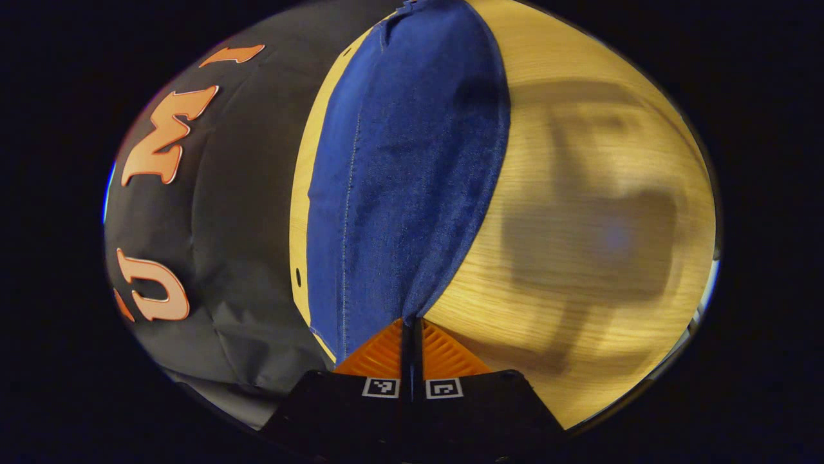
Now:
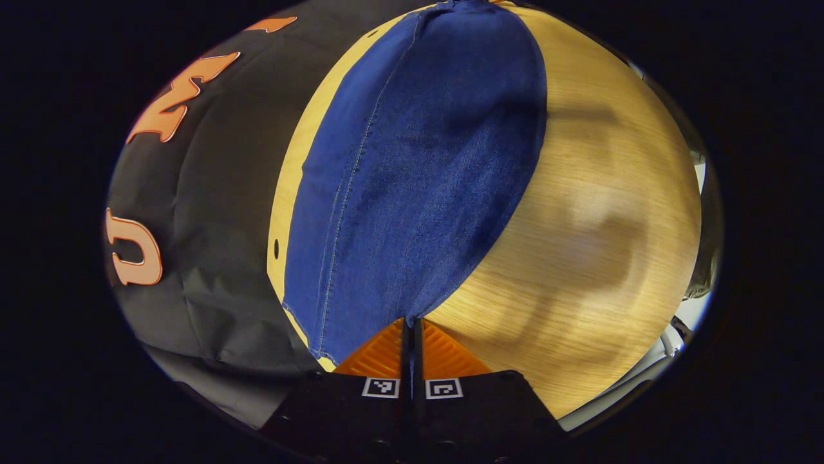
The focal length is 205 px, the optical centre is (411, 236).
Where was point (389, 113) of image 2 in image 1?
[370, 129]
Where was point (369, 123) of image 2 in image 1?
[355, 143]
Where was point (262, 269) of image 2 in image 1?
[289, 298]
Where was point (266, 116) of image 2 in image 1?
[266, 151]
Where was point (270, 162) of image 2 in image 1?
[279, 195]
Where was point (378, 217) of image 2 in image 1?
[378, 232]
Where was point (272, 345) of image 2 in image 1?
[308, 371]
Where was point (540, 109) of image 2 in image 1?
[501, 88]
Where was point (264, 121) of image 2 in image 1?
[265, 156]
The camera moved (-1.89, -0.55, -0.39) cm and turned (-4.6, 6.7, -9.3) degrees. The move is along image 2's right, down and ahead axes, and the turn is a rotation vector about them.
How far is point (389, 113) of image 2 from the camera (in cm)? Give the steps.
In image 1: (370, 129)
Lens distortion: too large to triangulate
Depth by eye ≈ 17.3 cm
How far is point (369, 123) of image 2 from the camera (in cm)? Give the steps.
In image 1: (355, 143)
Lens distortion: too large to triangulate
Depth by eye ≈ 19.3 cm
